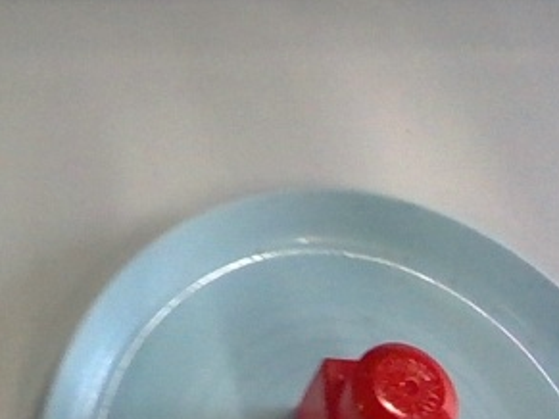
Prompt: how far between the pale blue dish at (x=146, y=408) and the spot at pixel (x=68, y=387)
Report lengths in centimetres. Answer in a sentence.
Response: The Euclidean distance from the pale blue dish at (x=146, y=408) to the spot at pixel (x=68, y=387) measures 2.6 centimetres.

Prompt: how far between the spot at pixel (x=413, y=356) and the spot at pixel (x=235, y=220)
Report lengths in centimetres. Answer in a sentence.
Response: The Euclidean distance from the spot at pixel (x=413, y=356) to the spot at pixel (x=235, y=220) measures 8.9 centimetres.

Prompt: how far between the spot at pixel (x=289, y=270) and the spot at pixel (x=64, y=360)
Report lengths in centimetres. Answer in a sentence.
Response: The Euclidean distance from the spot at pixel (x=289, y=270) to the spot at pixel (x=64, y=360) measures 8.5 centimetres.

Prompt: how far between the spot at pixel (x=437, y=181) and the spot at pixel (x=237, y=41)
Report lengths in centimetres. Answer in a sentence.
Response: The Euclidean distance from the spot at pixel (x=437, y=181) to the spot at pixel (x=237, y=41) measures 11.0 centimetres.

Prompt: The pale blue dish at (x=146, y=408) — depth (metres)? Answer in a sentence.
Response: The depth of the pale blue dish at (x=146, y=408) is 0.233 metres.

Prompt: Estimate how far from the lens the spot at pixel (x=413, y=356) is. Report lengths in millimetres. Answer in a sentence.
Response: The estimated depth of the spot at pixel (x=413, y=356) from the camera is 196 millimetres.

